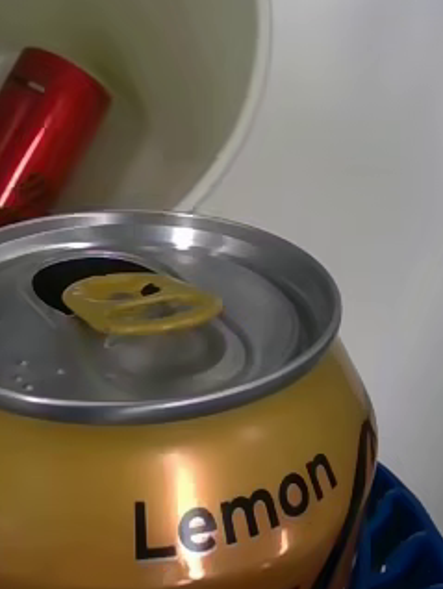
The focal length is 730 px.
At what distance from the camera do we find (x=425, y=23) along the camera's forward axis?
54.6 cm

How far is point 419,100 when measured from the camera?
0.54 metres

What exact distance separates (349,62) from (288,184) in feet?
0.34

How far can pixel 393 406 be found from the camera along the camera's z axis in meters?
0.52

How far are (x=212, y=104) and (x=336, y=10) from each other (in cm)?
25.3

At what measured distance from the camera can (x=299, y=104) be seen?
524 mm

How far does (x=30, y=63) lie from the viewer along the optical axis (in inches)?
16.19

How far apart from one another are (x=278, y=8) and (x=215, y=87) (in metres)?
0.23

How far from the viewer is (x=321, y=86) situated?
0.53 meters

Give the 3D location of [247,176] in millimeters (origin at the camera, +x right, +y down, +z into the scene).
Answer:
(18, -84, 514)

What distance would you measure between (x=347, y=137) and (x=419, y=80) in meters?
0.07

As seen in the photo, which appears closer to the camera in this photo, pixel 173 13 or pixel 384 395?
pixel 173 13

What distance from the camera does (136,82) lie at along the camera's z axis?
1.455 ft

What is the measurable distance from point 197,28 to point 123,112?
0.13 meters

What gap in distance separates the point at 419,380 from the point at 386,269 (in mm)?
79

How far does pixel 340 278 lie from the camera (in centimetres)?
52.0

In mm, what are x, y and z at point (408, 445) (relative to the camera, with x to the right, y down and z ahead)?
(124, 100, 520)

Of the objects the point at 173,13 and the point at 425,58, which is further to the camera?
the point at 425,58

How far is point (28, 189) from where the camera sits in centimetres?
41.2

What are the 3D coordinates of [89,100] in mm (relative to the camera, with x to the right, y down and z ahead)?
(-78, -116, 422)
